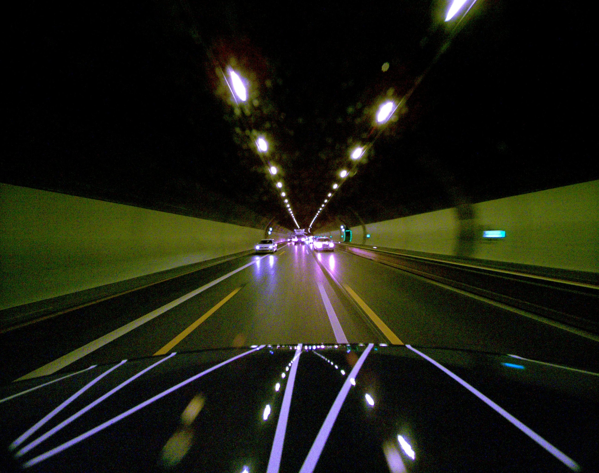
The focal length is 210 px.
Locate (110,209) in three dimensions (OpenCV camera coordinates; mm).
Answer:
(-7009, -1078, 7748)

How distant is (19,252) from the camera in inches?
213

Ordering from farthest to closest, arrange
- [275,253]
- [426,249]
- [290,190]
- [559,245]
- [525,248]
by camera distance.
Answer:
[290,190]
[275,253]
[426,249]
[525,248]
[559,245]

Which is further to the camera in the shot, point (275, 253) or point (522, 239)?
point (275, 253)

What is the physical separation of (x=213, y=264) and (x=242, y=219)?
10750mm

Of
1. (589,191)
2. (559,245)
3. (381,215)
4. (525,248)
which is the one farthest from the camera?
(381,215)

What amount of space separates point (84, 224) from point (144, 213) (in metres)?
2.52

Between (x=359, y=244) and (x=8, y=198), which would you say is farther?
(x=359, y=244)

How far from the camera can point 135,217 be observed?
29.4 ft

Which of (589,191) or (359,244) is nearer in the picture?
(589,191)

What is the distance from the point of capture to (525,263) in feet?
28.9

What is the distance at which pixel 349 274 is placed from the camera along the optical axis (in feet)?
29.2

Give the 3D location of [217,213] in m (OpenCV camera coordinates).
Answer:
(-6.62, -2.04, 16.68)

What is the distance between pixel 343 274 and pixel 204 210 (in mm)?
10687

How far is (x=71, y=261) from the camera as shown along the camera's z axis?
659 cm

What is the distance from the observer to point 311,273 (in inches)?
363

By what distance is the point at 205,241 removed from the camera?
1583 centimetres

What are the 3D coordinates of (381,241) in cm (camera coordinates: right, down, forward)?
(970, 25, 2527)

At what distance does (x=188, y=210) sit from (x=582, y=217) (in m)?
17.3

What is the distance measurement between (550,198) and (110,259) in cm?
1674

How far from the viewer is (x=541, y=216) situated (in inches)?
330

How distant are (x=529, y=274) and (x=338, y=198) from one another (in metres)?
25.1

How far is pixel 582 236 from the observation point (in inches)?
282
